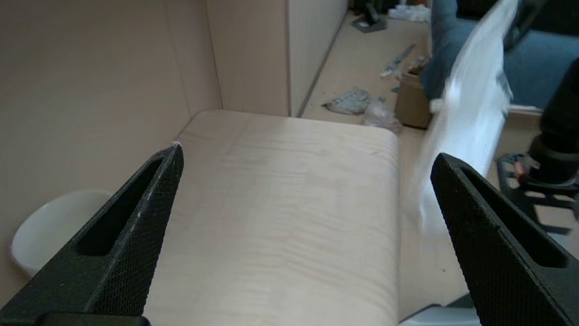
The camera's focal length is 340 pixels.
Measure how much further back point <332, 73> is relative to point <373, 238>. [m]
2.03 metres
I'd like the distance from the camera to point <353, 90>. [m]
2.22 metres
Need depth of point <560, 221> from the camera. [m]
0.60 metres
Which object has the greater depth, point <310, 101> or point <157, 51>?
point <310, 101>
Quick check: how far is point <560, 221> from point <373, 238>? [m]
0.43 metres
